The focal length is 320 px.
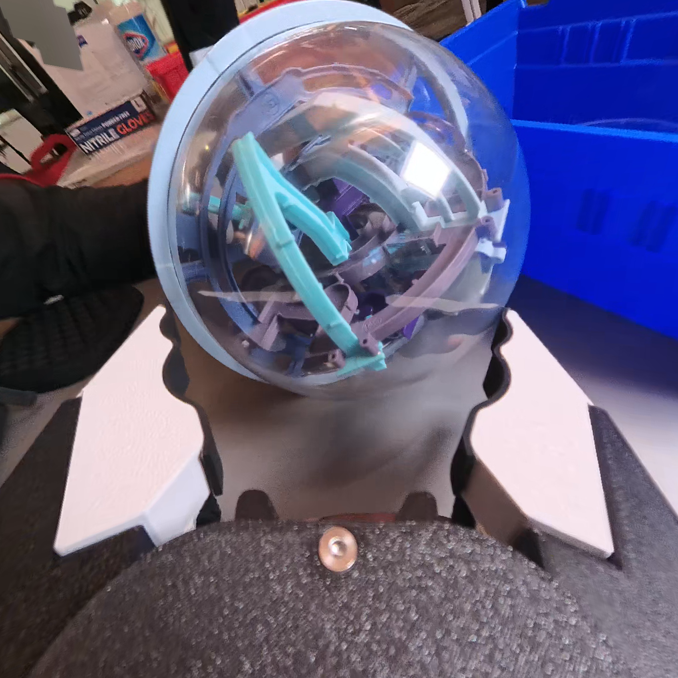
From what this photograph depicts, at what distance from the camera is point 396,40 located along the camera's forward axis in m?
0.102

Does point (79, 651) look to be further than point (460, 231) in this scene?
No

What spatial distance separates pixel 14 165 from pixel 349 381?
19.868 feet

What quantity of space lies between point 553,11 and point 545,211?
23.9cm

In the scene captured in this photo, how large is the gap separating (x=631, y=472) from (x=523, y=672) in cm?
4.6

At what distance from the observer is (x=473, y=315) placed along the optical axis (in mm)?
117

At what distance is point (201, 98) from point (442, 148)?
0.083 m

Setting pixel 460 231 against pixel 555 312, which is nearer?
pixel 460 231

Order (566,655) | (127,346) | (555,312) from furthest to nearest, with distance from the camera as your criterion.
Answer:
(555,312) > (127,346) > (566,655)

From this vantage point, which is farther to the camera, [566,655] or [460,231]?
[460,231]

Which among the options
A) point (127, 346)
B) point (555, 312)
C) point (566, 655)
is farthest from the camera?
point (555, 312)

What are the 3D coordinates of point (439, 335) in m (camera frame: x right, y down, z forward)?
(0.037, -0.002, 0.117)

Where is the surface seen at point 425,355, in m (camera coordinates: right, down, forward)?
(0.033, 0.006, 0.121)

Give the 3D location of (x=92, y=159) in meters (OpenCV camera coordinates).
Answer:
(-0.591, -0.434, 0.754)

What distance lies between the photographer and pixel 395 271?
0.347 feet

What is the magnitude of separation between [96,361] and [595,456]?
364 mm

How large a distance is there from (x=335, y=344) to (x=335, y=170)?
5.7 cm

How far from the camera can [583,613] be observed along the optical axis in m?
0.045

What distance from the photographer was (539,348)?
3.89 inches

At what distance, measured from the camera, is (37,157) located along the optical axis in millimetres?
1102

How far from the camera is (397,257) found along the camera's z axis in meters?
0.105

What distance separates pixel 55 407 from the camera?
29.0 centimetres

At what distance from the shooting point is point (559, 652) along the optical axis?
0.138 ft
